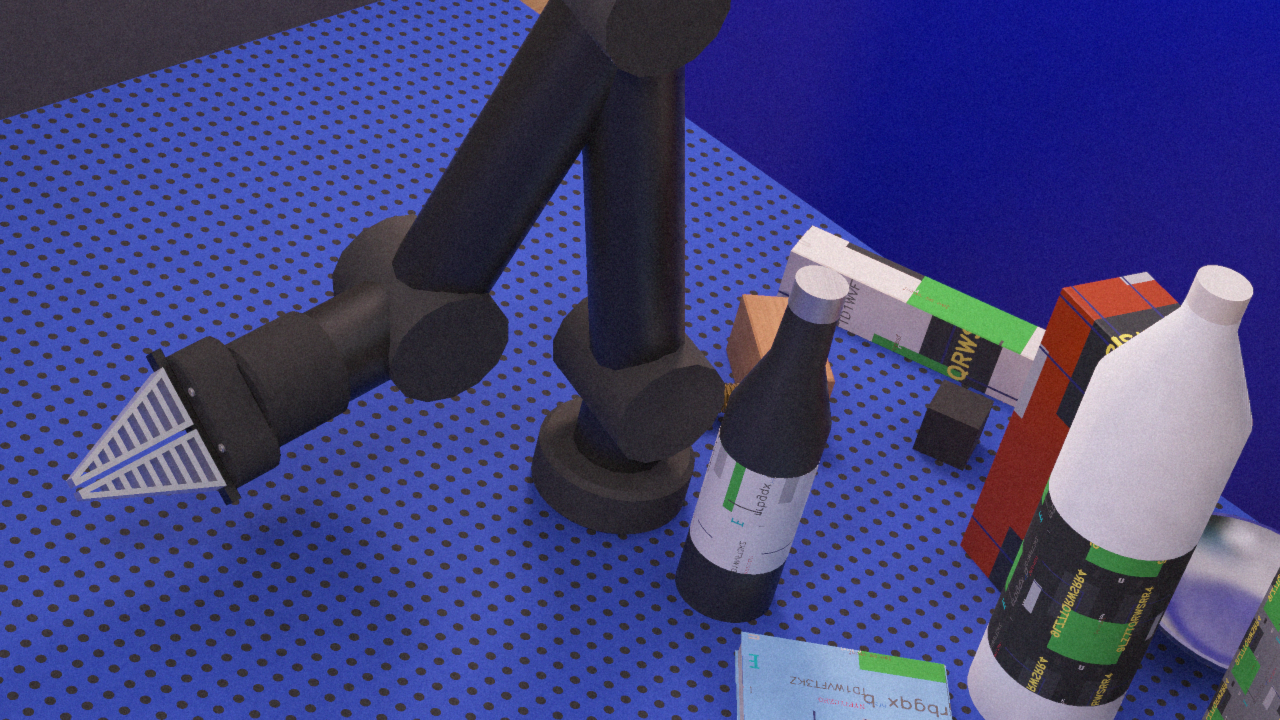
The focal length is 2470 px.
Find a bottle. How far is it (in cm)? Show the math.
Position in the image: (764, 461)
Opposite edges: (720, 427), (819, 459)
Span in the image = √((819 − 720)² + (459 − 427)²) = 104 px
Physical span ≈ 5.8 cm
Depth = focal length × physical span ÷ span in the image = 2470 × 5.8 ÷ 104 = 137.8 cm
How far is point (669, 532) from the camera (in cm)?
150.7
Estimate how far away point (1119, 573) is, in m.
1.341
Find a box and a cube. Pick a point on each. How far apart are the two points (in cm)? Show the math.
Box: pixel (923, 317), depth ≈ 167.7 cm
Cube: pixel (953, 424), depth ≈ 159.9 cm
Difference across the image ≈ 7.1 cm
Depth difference = 167.7 − 159.9 = 7.8 cm
Total distance = √(difference across the image² + depth difference²) = √(7.1² + 7.8²) = 10.5 cm
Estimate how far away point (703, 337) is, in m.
1.669
